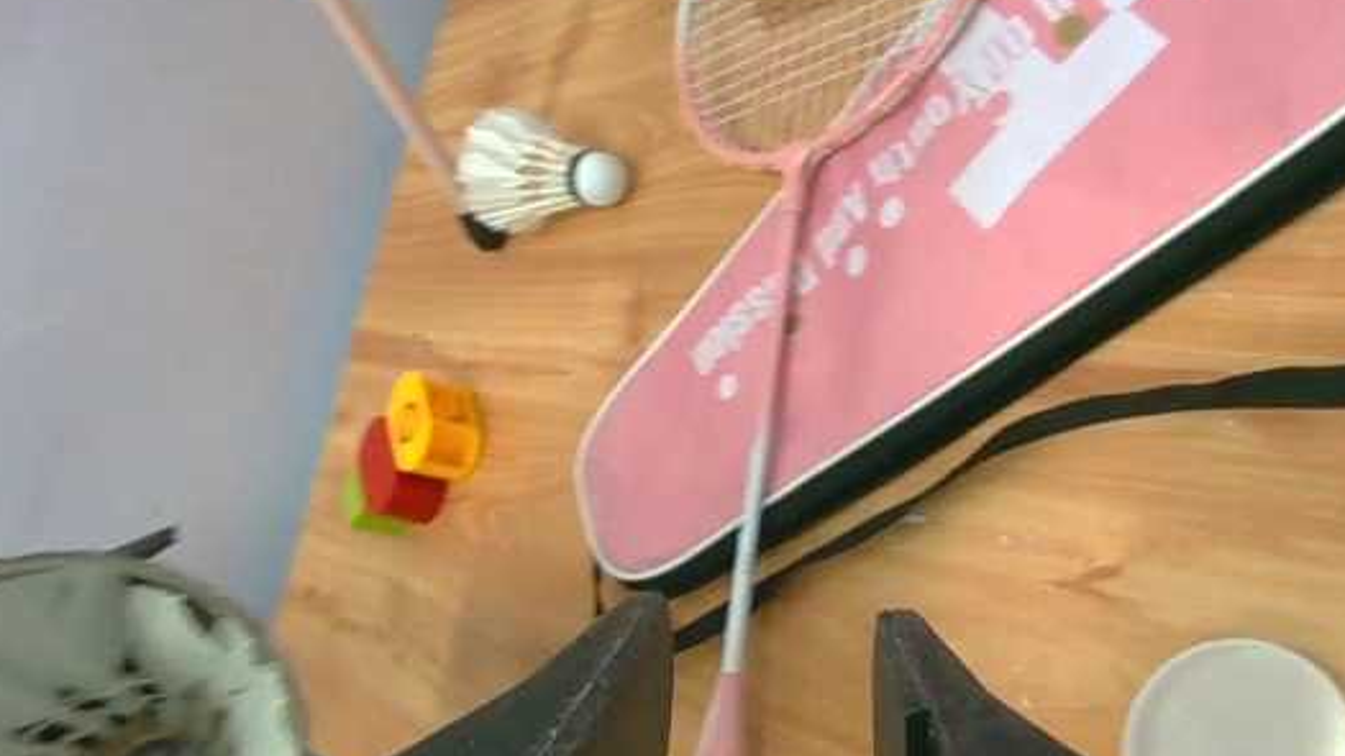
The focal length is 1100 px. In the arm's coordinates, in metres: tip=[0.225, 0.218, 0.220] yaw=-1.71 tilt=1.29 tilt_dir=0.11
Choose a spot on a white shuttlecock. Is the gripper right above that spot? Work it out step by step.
White shuttlecock: pixel (44, 700)
Going straight down, the gripper lands at: (1299, 732)
Gap right in the picture: about -0.081 m
Gap up in the picture: about -0.009 m (measured in the arm's xy plane; from this camera angle, the point appears above the landing spot)
Picture right, in the arm's axes = (cos(yaw), sin(yaw)) = (cos(-1.71), sin(-1.71)) = (-0.139, -0.990)
Picture up, in the arm's axes = (-sin(yaw), cos(yaw)) = (0.990, -0.139)
Move = gap right * picture right + gap up * picture up = -0.081 * (-0.139, -0.990) + (-0.009) * (0.990, -0.139) = (0.002, 0.081) m
Goal = tip + move = (0.225, 0.218) + (0.002, 0.081) = (0.227, 0.299) m
Length of the move = sqrt(0.002^2 + 0.081^2) = 0.081 m
Lined up (within 0.02 m)? 0.081 >= 0.02, so no
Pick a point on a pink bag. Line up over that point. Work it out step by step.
Pink bag: pixel (1172, 111)
Going straight down, the gripper lands at: (1299, 732)
Gap right in the picture: about -0.006 m
Gap up in the picture: about 0.190 m
Picture right, in the arm's axes = (cos(yaw), sin(yaw)) = (cos(-1.71), sin(-1.71)) = (-0.139, -0.990)
Picture up, in the arm's axes = (-sin(yaw), cos(yaw)) = (0.990, -0.139)
Move = gap right * picture right + gap up * picture up = -0.006 * (-0.139, -0.990) + 0.190 * (0.990, -0.139) = (0.189, -0.020) m
Goal = tip + move = (0.225, 0.218) + (0.189, -0.020) = (0.414, 0.198) m
Length of the move = sqrt(0.189^2 + (-0.020)^2) = 0.190 m
Already lined up (within 0.02 m)? 0.190 >= 0.02, so no
